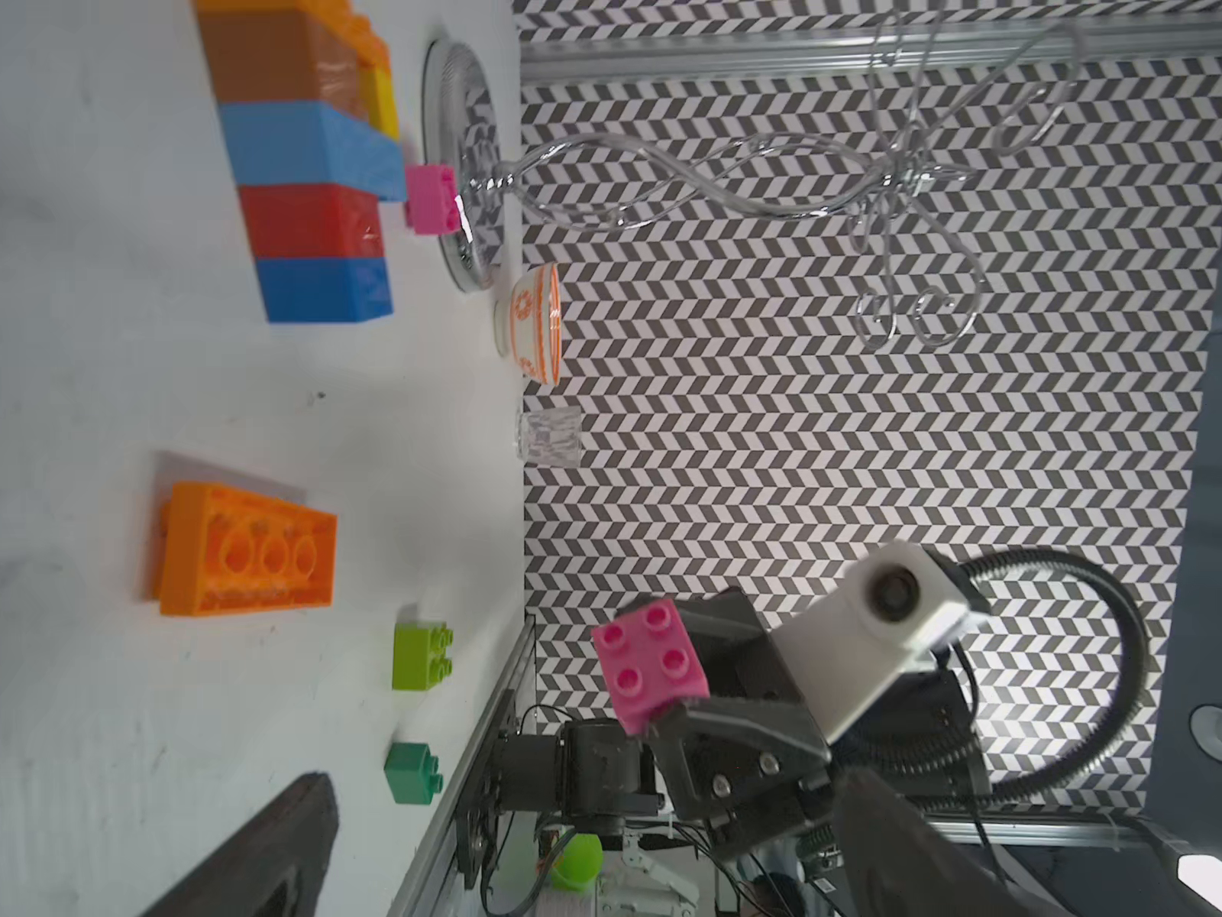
Please work out how wide the pink brick at x=644, y=647 is. Roughly is fine. Tell me briefly.
I'd say 3 centimetres.
Please tell me the depth of the pink brick at x=644, y=647 as seen from the camera. Roughly is fine. Tell me briefly.
I'd say 17 centimetres.
From this vantage point, how far off is the orange oblong lego brick at x=247, y=549? Roughly is fine. Tell me briefly.
Its depth is about 15 centimetres.
